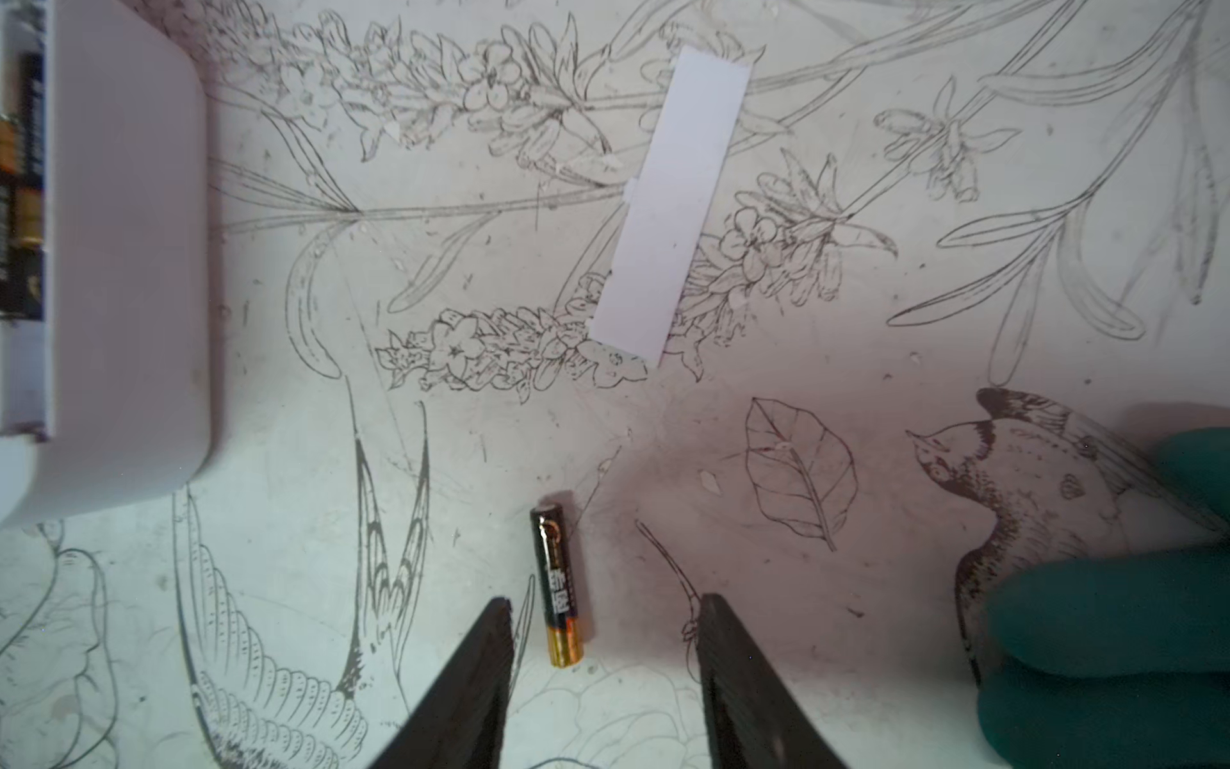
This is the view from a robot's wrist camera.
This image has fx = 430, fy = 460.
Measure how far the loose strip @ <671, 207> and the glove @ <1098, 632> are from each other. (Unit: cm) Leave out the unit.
16.3

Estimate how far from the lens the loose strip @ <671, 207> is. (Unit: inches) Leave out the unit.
5.5

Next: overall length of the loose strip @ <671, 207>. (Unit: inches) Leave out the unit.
3.8

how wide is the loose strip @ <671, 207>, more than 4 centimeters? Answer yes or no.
No.

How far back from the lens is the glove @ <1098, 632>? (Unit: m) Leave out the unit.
0.117

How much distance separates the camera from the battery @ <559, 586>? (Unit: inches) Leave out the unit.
5.1

